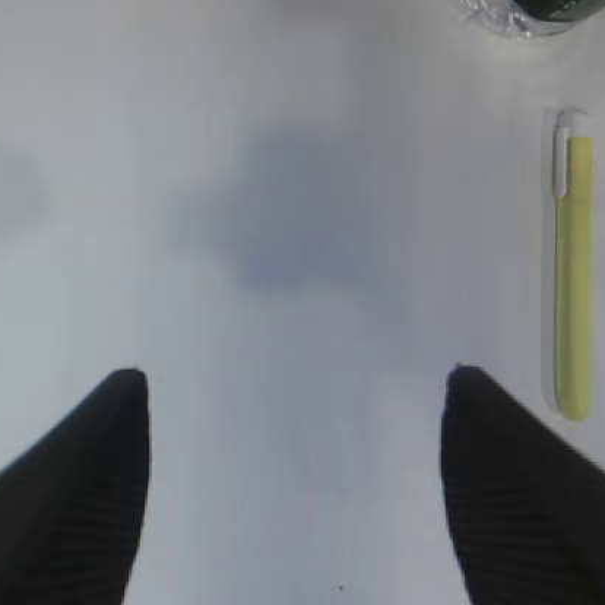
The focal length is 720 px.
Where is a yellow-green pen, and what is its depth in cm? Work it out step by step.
Pixel: (573, 167)
Edges: (573, 111), (573, 420)
Size in pixels = 420 - 111 = 309 px
Physical size: about 13.1 cm
Depth = focal length * physical size / size in pixels = 720 * 13.1 / 309 = 30.5 cm
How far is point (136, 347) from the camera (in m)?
0.26
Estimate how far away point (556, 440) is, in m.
0.09
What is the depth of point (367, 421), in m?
0.28
